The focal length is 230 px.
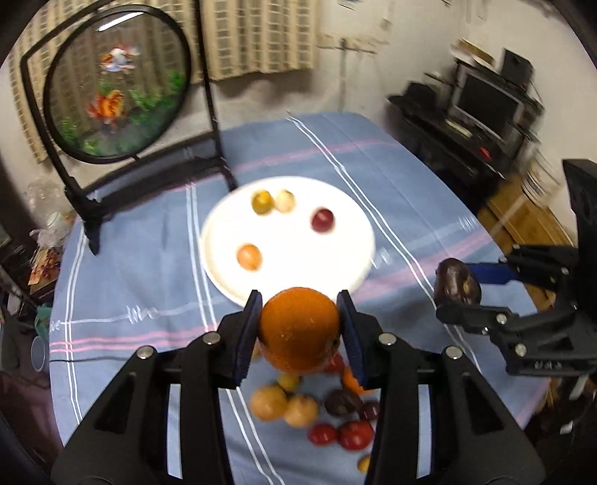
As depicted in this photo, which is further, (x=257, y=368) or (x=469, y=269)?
(x=257, y=368)

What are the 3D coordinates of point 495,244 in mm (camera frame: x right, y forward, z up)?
(413, 348, -17)

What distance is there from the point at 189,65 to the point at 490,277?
0.487m

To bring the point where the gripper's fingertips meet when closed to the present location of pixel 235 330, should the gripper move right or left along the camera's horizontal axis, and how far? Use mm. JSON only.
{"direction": "left", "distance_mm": 25}

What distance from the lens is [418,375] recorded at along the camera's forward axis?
61 millimetres

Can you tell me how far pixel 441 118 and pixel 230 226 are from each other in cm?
117.9

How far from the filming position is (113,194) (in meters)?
0.370

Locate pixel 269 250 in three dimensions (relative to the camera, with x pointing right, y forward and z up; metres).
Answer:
(-0.043, 0.347, -0.021)

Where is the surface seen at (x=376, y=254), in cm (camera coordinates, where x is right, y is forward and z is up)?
(12.2, 34.2, -2.9)

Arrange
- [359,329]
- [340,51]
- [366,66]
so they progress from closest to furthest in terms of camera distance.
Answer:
1. [359,329]
2. [340,51]
3. [366,66]

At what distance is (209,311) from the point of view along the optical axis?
0.288m

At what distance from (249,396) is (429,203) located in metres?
0.456

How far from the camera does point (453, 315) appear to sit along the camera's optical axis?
0.393 ft

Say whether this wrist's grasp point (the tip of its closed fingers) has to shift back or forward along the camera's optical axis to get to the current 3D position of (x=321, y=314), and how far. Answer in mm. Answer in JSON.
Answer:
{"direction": "back", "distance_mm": 31}

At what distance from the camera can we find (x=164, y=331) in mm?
261

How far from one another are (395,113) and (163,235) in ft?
4.784

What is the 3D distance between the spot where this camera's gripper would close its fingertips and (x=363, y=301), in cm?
19.9

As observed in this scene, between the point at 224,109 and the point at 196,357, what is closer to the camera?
the point at 196,357

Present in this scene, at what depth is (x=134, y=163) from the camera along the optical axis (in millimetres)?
347

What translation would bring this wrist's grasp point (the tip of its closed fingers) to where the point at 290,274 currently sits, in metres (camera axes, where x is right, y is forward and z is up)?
(-0.011, 0.192, -0.019)

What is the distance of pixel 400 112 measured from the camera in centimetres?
109.7

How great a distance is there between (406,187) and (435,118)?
32.45 inches

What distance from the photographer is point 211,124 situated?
374 mm

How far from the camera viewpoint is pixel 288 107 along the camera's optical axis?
1.034m

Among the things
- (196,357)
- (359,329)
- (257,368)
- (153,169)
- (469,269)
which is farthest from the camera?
(153,169)

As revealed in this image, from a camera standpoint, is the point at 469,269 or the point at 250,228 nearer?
the point at 469,269

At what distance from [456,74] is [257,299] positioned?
1.665 metres
